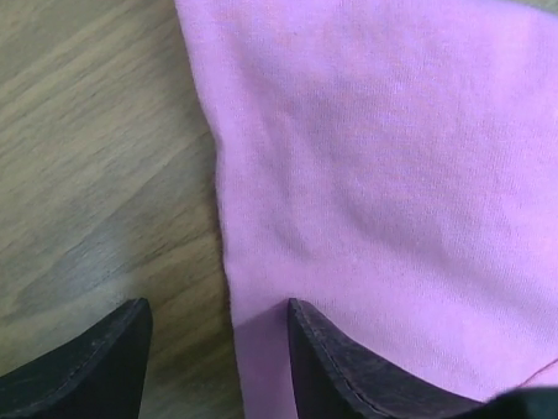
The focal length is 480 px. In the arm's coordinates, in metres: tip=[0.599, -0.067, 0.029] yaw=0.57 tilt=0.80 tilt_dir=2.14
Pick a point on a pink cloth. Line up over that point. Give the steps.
Pink cloth: at (422, 131)
Going straight down, the gripper lands at: (219, 305)
Gap right in the picture ≈ 0.058 m
Gap up in the picture ≈ 0.052 m
Picture right, in the arm's axes = (cos(yaw), sin(yaw)) = (cos(0.57), sin(0.57)) = (0.842, 0.540)
Picture up, in the arm's axes = (-sin(yaw), cos(yaw)) = (-0.540, 0.842)
Move = gap right * picture right + gap up * picture up = 0.058 * (0.842, 0.540) + 0.052 * (-0.540, 0.842) = (0.021, 0.075) m
New position = tip + move = (0.599, -0.067) + (0.021, 0.075) = (0.620, 0.008) m
Distance to move = sqrt(0.021^2 + 0.075^2) = 0.078 m
Lined up before moving (within 0.02 m)? 0.078 >= 0.02, so no
